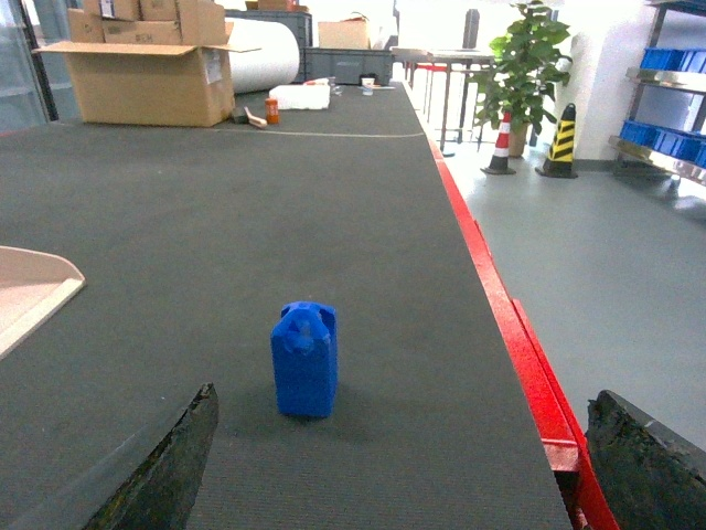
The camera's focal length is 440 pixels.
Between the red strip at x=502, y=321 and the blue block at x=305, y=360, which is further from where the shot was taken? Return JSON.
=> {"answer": "red strip"}
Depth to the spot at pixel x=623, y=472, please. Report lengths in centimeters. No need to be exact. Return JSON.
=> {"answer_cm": 9}
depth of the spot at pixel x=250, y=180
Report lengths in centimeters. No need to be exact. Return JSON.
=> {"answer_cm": 98}
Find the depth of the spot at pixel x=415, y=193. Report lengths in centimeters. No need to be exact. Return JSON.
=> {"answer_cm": 92}
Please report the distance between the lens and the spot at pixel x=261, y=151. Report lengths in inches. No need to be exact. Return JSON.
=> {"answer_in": 47}
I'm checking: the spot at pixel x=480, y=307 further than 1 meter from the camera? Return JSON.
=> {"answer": false}
